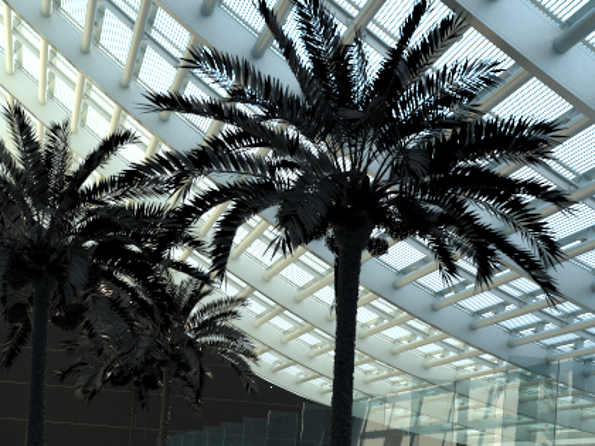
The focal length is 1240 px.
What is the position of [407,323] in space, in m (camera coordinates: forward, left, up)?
(29.67, -2.60, -2.35)

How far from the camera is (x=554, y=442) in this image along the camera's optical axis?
10.8m

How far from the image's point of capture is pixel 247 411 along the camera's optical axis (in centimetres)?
4419

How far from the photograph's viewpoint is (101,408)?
43169 mm

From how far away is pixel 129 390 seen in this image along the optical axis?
4348cm

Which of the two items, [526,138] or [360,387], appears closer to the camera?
[526,138]

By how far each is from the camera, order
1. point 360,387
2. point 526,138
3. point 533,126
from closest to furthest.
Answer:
point 526,138, point 533,126, point 360,387

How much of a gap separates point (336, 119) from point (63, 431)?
1236 inches

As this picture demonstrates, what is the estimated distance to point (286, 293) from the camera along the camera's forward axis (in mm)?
32260

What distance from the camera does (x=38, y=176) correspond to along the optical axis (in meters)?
18.7

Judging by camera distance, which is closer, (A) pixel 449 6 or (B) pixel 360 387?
(A) pixel 449 6

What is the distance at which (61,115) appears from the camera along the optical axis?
3192 centimetres

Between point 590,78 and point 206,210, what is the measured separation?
15.4 feet

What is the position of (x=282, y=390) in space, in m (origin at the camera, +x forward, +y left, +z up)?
(44.60, 0.59, -5.92)

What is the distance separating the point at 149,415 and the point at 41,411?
2497 centimetres

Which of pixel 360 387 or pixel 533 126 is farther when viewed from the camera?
pixel 360 387

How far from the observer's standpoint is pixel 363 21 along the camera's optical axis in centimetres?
1705

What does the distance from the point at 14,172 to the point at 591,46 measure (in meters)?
8.11

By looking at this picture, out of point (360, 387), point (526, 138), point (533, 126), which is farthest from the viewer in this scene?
point (360, 387)

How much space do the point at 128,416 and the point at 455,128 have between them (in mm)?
30996

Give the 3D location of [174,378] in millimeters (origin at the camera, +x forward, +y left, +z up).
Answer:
(40437, 3974, -4995)

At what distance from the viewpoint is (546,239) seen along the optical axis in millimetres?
14404

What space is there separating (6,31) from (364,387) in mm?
15399
